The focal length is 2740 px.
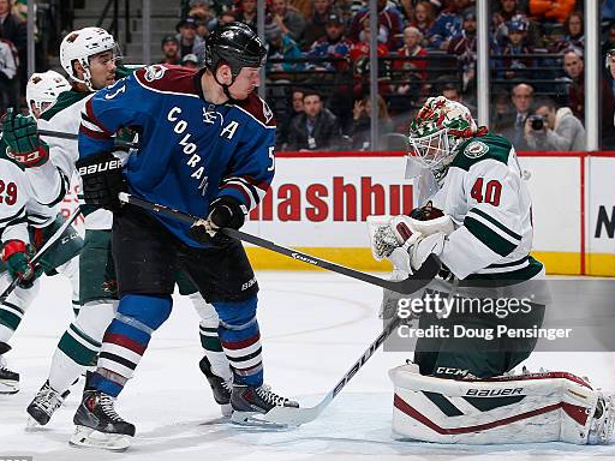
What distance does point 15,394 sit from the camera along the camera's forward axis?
896cm

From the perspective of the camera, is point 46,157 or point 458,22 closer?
point 46,157

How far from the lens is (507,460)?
6814 millimetres

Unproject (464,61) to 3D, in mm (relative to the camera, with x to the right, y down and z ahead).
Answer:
(971, -1046, 16982)

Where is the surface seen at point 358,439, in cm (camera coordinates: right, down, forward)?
(14, 57, 740)

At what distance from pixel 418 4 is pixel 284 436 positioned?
34.2ft

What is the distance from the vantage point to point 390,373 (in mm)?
7421

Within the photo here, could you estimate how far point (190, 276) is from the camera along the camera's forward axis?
768 cm

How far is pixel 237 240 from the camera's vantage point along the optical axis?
7.57 meters

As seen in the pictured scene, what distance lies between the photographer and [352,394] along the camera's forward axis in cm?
880

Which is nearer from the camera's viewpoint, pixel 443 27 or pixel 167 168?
pixel 167 168

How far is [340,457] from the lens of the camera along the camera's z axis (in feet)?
22.8

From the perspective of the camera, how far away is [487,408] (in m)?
7.11

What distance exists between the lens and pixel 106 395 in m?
7.07

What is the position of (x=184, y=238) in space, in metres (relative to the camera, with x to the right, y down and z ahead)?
(-0.34, 0.02, 7.50)

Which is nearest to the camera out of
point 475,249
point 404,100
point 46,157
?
point 475,249

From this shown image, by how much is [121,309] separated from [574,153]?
8907 millimetres

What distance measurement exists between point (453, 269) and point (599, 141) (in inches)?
356

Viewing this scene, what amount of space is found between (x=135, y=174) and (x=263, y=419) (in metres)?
0.83

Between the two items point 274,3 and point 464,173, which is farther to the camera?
point 274,3

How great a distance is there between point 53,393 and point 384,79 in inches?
371

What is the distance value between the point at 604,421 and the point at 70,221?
2.33 metres

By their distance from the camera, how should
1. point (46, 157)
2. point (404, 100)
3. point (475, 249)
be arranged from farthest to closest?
point (404, 100)
point (46, 157)
point (475, 249)
